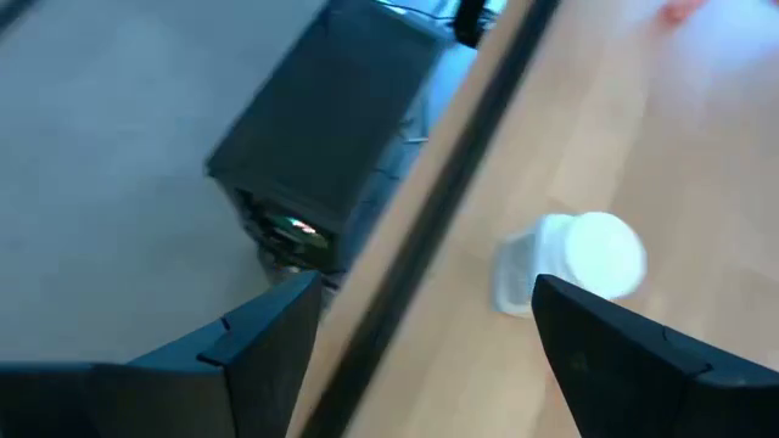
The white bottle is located 0.096 m from the end effector's fingertips.
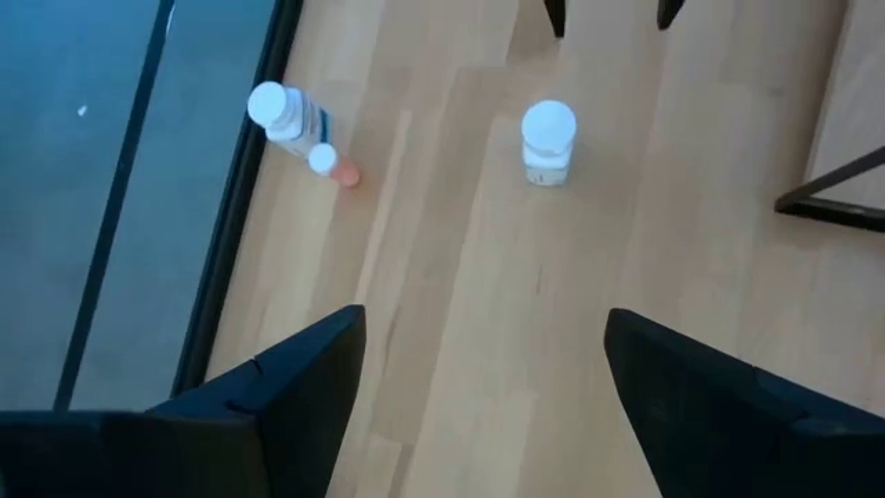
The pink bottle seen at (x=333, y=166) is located 0.322 m from the end effector's fingertips.
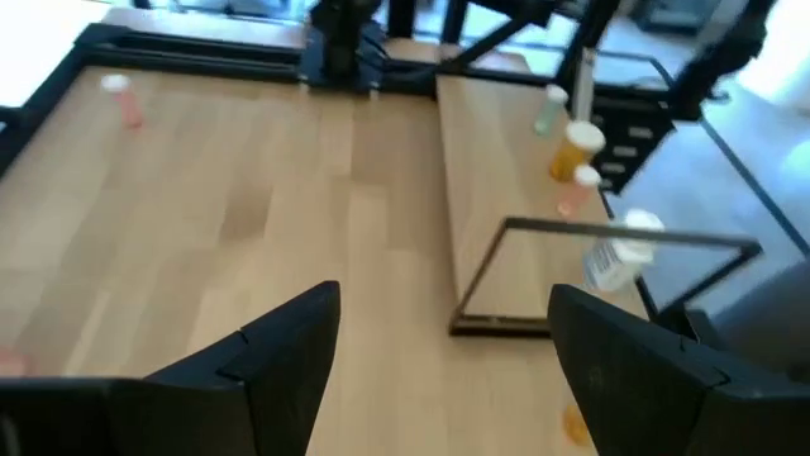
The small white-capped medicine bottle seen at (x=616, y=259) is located 0.331 m from the end effector's fingertips.
